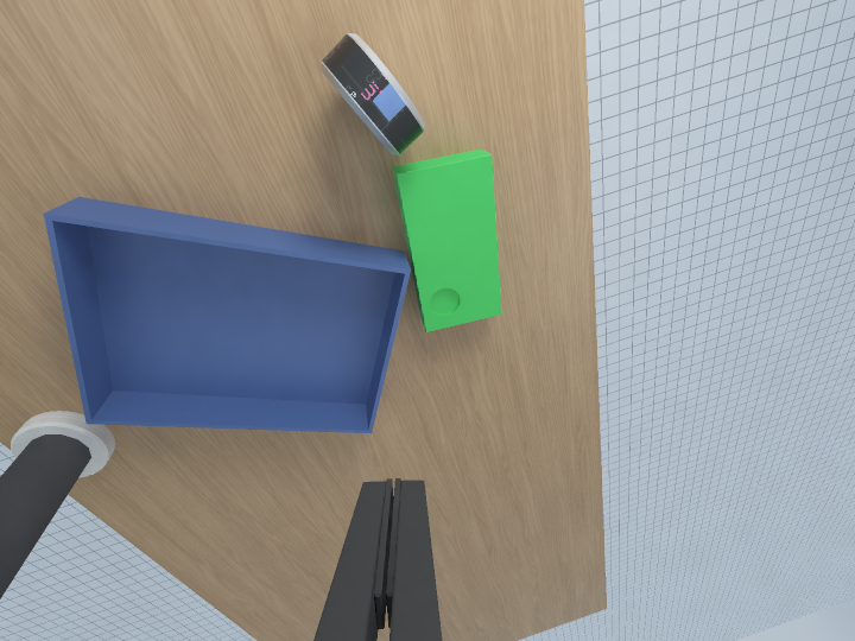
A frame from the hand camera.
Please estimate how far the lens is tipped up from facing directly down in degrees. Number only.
33
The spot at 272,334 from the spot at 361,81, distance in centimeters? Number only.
27.5
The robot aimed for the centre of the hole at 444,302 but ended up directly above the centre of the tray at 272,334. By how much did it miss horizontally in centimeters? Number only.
20.4
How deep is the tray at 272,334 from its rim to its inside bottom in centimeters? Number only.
4.6
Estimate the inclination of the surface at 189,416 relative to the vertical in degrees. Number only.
0
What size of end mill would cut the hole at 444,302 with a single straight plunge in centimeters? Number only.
3.3
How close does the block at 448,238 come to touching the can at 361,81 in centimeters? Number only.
1.8
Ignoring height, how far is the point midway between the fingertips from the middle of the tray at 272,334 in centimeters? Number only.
17.0
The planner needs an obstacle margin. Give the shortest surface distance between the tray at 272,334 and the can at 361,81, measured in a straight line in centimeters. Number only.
9.6
